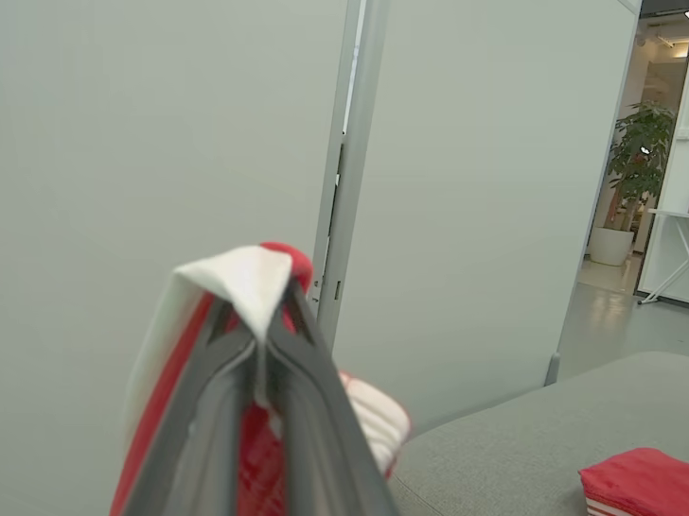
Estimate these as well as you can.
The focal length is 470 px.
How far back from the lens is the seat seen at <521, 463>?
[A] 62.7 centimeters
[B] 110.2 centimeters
A

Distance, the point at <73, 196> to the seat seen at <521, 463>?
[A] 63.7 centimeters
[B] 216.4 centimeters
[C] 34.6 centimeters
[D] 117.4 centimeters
A

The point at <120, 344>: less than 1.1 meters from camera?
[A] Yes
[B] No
A

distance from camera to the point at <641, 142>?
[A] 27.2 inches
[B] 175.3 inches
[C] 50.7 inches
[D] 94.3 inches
B

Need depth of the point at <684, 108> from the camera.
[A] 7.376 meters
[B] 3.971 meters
B

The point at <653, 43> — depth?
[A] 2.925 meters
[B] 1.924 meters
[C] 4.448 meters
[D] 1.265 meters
C

